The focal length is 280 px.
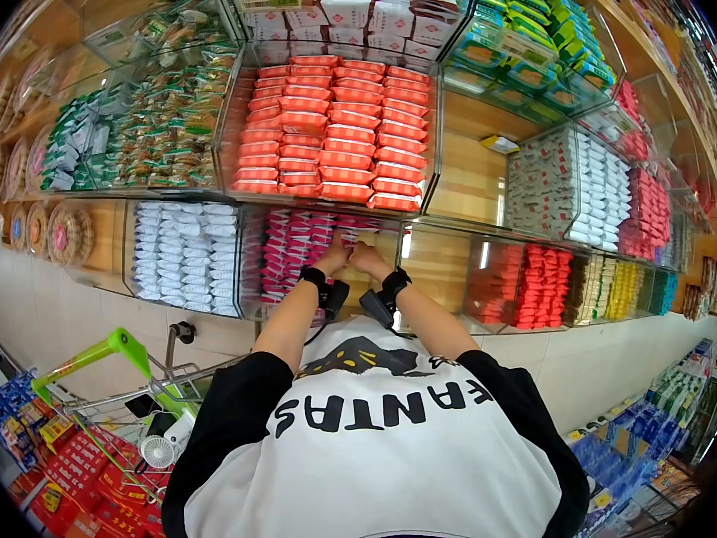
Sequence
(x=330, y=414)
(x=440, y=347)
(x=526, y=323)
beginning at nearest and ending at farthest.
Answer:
(x=330, y=414) → (x=440, y=347) → (x=526, y=323)

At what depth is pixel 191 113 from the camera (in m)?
0.289

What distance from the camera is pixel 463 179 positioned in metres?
0.589

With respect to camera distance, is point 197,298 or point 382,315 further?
point 197,298

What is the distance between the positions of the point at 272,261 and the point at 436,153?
0.462 metres

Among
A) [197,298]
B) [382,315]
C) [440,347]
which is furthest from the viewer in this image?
[197,298]

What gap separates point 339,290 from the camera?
48.8cm

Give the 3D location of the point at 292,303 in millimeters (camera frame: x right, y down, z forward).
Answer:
(-95, 51, 393)

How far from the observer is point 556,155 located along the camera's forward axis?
41.6cm

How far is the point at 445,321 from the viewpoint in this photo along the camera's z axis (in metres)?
0.378

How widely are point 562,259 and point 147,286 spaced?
1.072 metres

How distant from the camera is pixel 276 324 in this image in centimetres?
34.8

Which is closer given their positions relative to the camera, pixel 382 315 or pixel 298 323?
pixel 298 323

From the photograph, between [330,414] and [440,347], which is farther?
[440,347]

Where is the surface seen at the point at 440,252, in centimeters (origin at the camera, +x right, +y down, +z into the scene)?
(25.4, -4.8, 82.4)

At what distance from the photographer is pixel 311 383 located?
0.803 ft

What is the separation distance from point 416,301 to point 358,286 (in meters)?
0.353

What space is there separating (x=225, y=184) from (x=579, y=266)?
1034mm

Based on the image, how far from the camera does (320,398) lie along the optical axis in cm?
21.8

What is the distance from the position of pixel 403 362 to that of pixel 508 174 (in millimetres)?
544

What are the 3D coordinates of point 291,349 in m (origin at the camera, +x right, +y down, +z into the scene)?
(-0.088, 0.106, 0.343)

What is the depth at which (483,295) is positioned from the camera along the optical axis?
2.281 ft

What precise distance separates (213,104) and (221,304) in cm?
38.6
